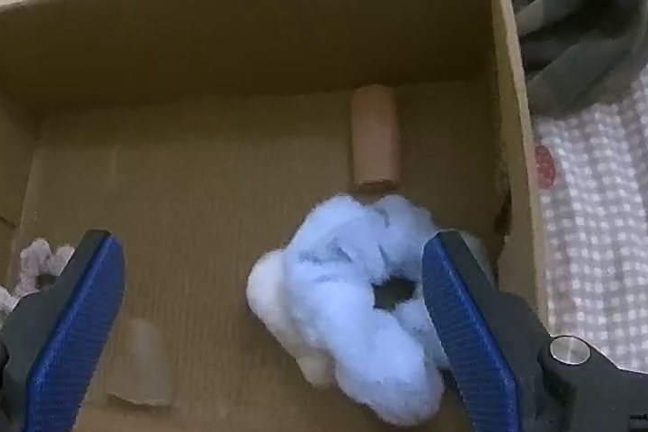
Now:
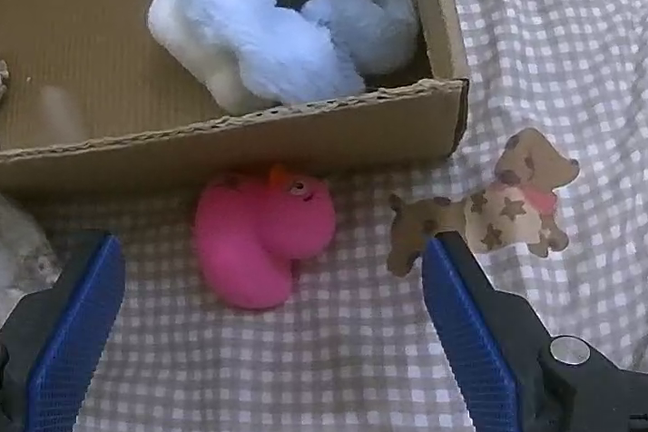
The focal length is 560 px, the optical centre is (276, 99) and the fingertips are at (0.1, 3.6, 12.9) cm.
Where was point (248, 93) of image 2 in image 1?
[339, 390]
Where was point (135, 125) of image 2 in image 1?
[223, 379]
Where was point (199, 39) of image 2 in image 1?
[300, 334]
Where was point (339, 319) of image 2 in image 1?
out of view
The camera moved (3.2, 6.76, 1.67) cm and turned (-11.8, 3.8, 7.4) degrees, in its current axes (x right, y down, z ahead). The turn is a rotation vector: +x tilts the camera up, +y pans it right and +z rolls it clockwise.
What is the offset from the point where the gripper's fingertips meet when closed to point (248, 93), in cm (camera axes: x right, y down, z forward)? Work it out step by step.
Same point in image 1: (339, 390)
Lens distortion: too large to triangulate
Depth by eye ≈ 20.6 cm
Right of the camera = (x - centre x) × depth / focal length = (248 - 276) × 20.6 / 560 = -1.0 cm
Down from the camera = (y - centre y) × depth / focal length = (93 - 99) × 20.6 / 560 = -0.2 cm
Offset = (right, down, depth) - fingertips = (-1.0, -0.2, 20.6) - (0.1, 3.6, 12.9) = (-1.1, -3.8, 7.7) cm
Would closing now pinch that exact spot? no
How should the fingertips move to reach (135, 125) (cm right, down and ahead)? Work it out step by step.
Same point in image 1: (223, 379)
Lens distortion: too large to triangulate
Depth by eye ≈ 24.1 cm
Right of the camera ≈ -6.2 cm
Down from the camera ≈ 1.2 cm
Offset = (right, down, depth) - fingertips = (-6.2, 1.2, 24.1) - (0.1, 3.6, 12.9) = (-6.3, -2.4, 11.2) cm
Would closing now pinch that exact spot? no
